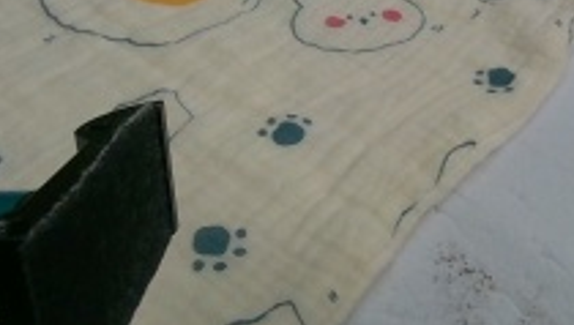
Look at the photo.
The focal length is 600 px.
Operator: In this picture, how far from the camera is the cloth near column 184, row 42?
1. 59mm
2. 233mm
3. 118mm
4. 462mm
Robot: 2. 233mm
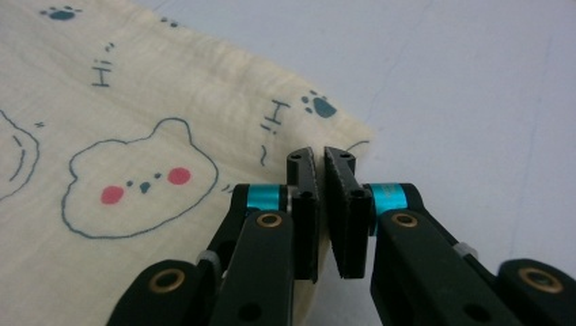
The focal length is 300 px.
Operator: In this picture, how far from the camera is the cloth near column 137, row 122?
1. 243mm
2. 490mm
3. 989mm
4. 120mm
Robot: 4. 120mm
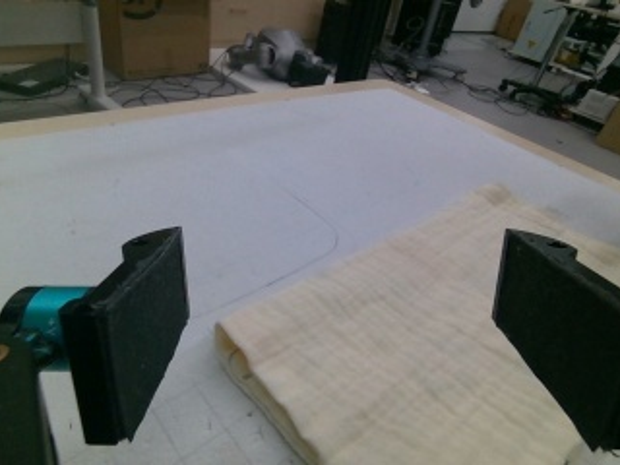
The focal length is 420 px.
Operator: In this picture, how far from the camera is the cloth near column 433, row 340?
1. 38mm
2. 228mm
3. 69mm
4. 125mm
Robot: 2. 228mm
